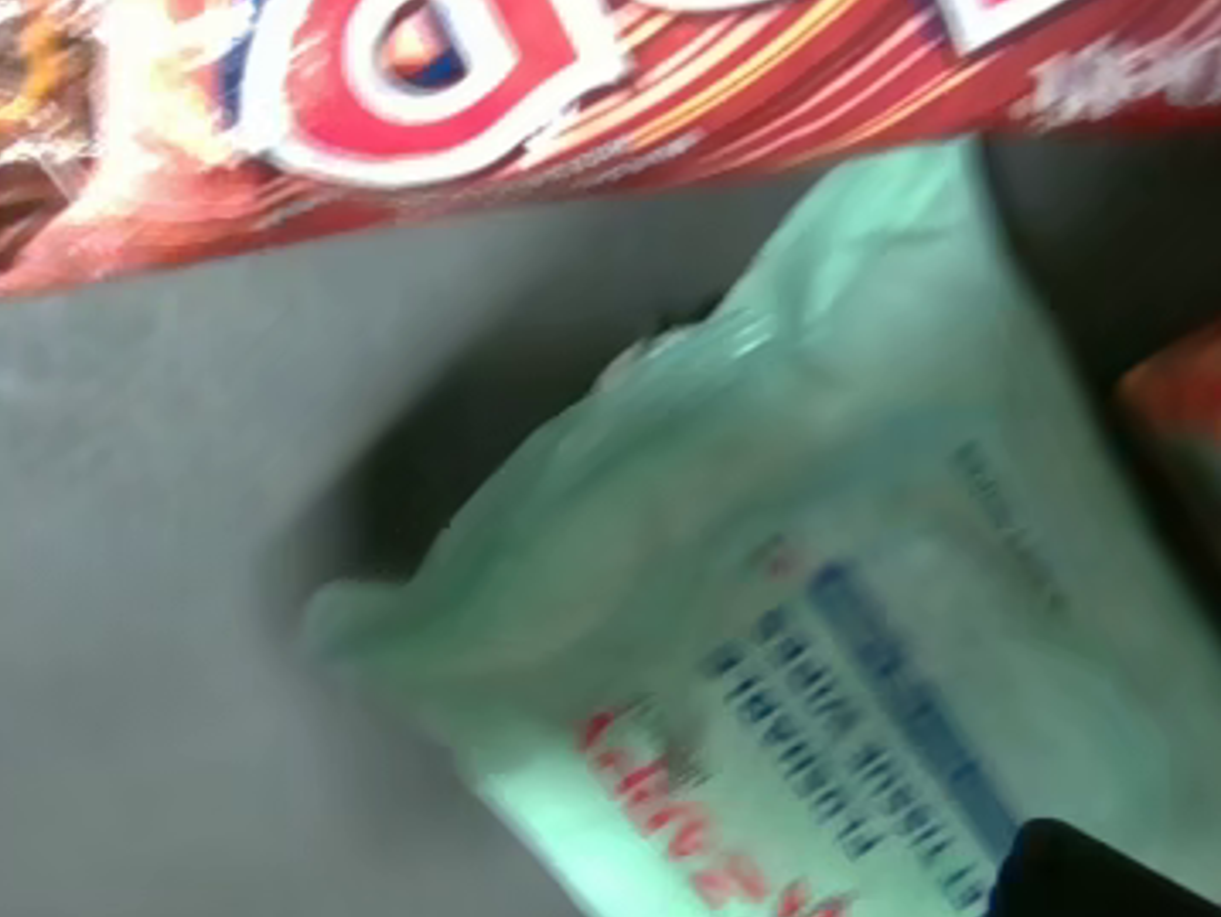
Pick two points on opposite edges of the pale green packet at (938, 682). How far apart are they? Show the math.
Real span ≈ 7.3 cm
Edges: (575, 892), (1156, 556)
Apparent span = √((1156 - 575)² + (892 - 556)²) = 671 px
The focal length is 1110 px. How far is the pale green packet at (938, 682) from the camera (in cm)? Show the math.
Distance = focal length · real span / apparent span = 1110 · 7.3 / 671 = 12.1 cm
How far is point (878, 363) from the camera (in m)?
0.109
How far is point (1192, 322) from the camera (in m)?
0.119
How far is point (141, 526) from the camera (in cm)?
13.4
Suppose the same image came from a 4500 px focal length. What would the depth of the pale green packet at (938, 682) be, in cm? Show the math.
Distance = focal length · real span / apparent span = 4500 · 7.3 / 671 = 49.0 cm
